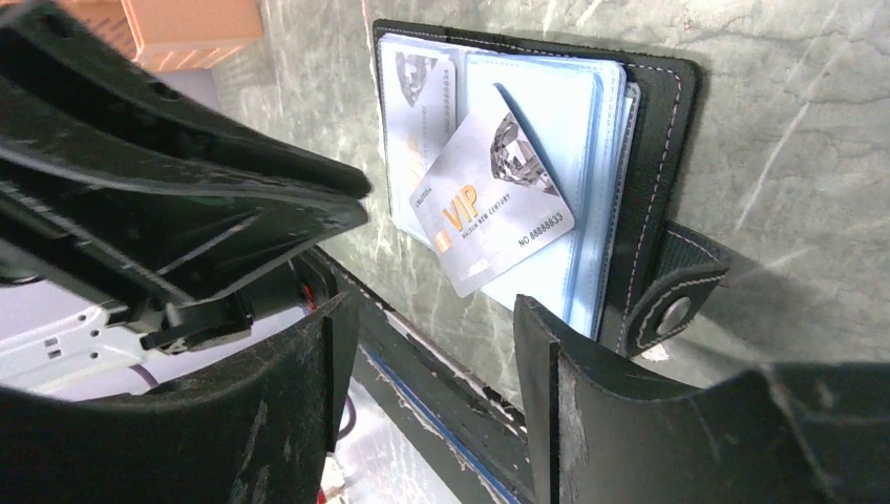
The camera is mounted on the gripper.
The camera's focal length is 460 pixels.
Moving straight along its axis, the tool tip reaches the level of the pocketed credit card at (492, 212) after 3.8 centimeters.
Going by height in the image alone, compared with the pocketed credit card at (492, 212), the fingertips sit lower.
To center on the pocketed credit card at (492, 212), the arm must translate right.
